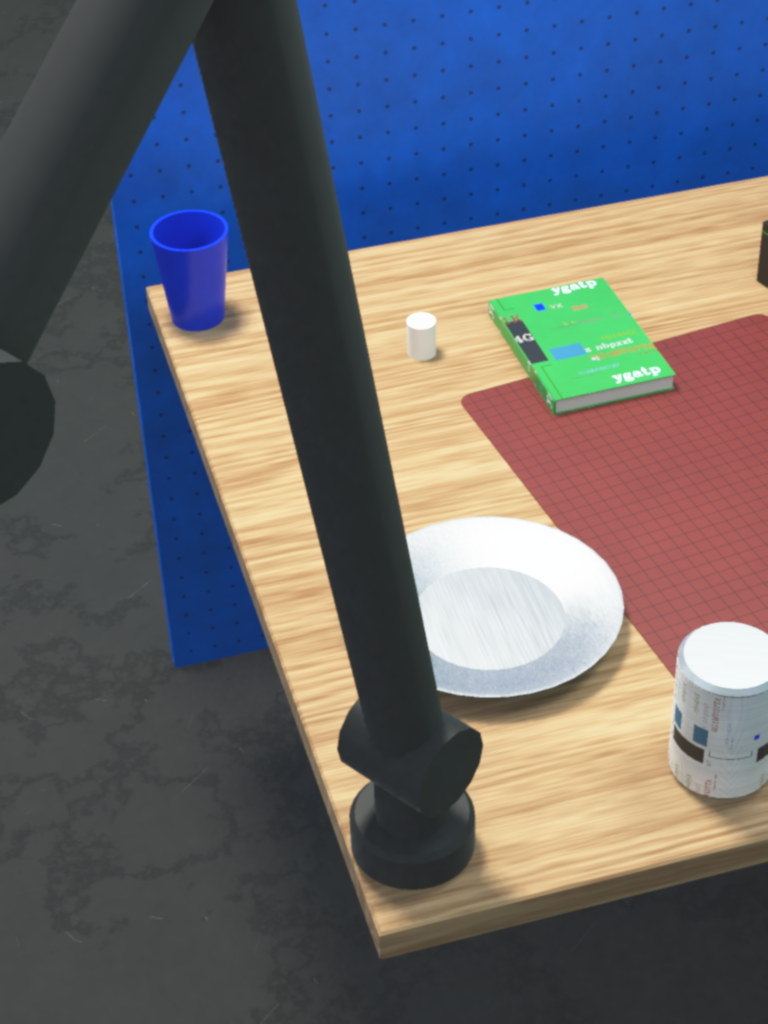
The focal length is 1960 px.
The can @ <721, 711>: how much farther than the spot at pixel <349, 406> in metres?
0.29 m.
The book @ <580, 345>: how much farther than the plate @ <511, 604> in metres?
0.25 m.
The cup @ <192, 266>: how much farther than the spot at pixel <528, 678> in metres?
0.34 m.
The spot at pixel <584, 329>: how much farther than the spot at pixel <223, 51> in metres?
0.94 m.
